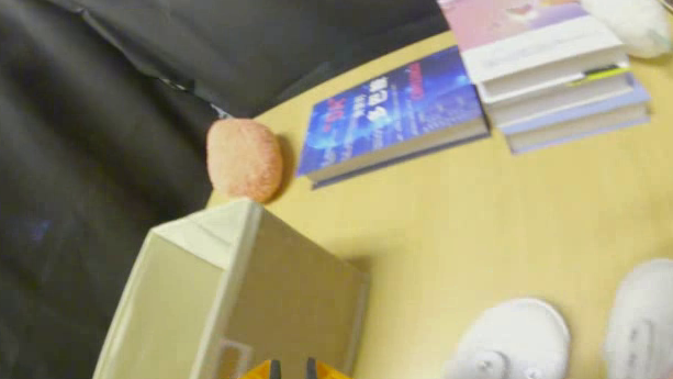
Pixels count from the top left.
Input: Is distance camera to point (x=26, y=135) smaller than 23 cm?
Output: no
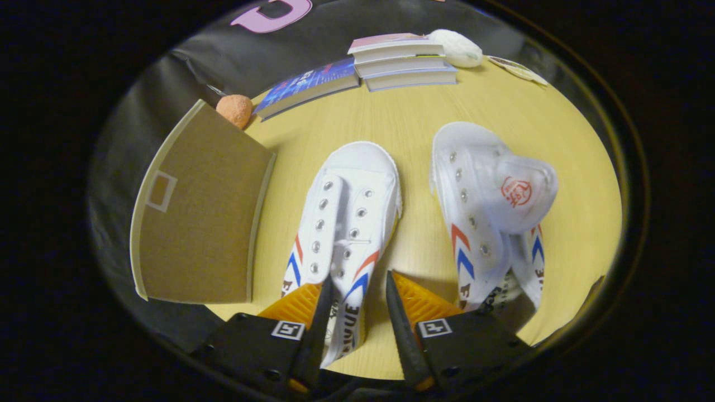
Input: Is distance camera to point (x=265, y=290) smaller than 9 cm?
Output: no
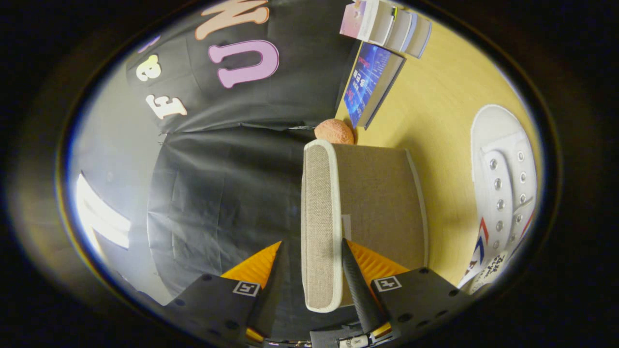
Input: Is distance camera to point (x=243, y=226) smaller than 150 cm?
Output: yes
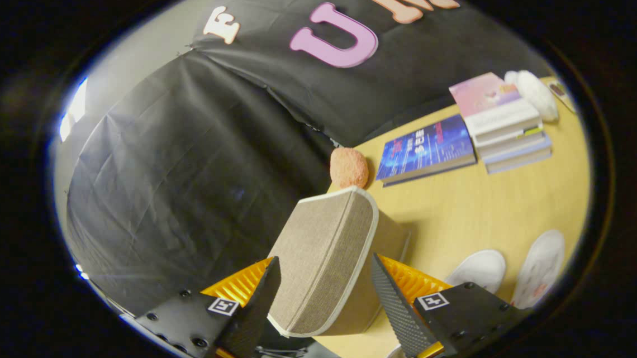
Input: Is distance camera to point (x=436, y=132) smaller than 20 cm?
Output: no
